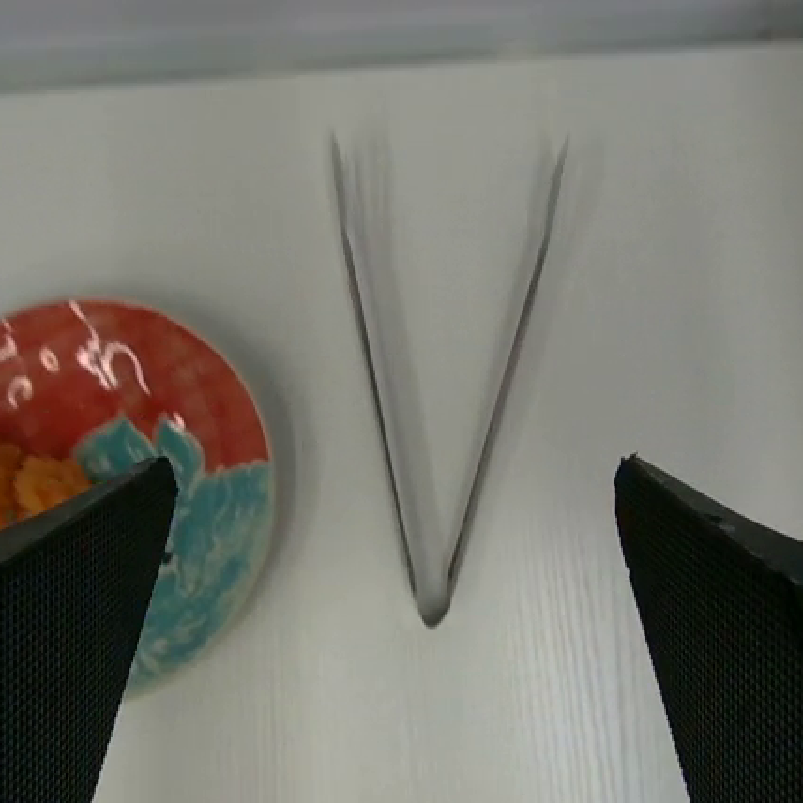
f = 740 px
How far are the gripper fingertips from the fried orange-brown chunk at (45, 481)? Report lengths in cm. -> It measures 28.7 centimeters.
